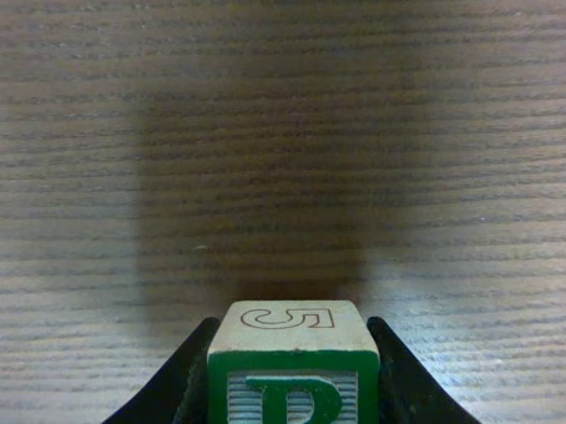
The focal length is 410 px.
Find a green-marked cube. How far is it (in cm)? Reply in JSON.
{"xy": [294, 353], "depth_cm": 6.9}
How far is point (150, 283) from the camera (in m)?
0.105
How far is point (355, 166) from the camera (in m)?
0.101
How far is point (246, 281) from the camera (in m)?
0.105
